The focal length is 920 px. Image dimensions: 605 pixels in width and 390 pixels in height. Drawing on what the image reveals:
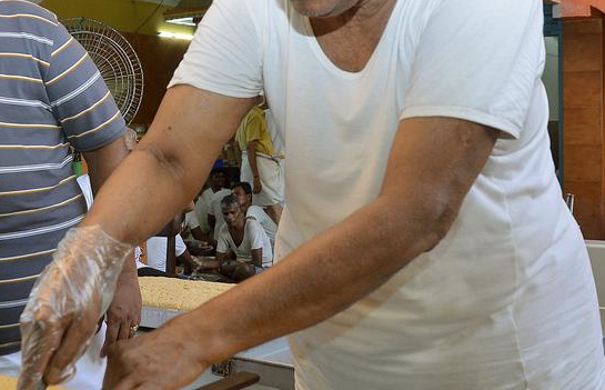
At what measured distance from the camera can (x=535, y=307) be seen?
1468mm

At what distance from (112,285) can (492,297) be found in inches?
22.1

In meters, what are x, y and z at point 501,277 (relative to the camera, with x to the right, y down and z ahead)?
(0.29, 0.12, 1.43)

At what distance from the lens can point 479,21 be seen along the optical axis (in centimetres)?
122

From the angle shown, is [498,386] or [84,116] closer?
[498,386]

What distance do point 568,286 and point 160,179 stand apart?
0.66 m

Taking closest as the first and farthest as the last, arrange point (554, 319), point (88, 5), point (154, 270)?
point (554, 319), point (154, 270), point (88, 5)

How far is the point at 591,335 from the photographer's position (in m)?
1.59

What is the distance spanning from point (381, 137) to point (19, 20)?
3.29ft

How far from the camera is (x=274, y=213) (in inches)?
328

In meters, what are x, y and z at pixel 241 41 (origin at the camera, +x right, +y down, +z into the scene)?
(-0.10, -0.24, 1.44)

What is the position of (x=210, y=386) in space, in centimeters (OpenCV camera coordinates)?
(-12, 26, 125)

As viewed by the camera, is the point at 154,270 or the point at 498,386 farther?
the point at 154,270

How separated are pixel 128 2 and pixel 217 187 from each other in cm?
453

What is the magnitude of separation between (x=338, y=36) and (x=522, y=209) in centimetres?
37

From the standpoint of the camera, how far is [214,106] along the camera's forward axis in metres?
1.46

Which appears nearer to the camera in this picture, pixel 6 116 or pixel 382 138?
pixel 382 138

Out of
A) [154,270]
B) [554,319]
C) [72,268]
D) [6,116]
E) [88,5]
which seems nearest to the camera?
[72,268]

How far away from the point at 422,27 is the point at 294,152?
0.92 feet

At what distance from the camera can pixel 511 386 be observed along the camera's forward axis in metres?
1.45

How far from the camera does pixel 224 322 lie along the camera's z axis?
1.14 meters

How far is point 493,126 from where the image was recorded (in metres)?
1.19

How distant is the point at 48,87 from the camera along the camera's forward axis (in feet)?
6.44
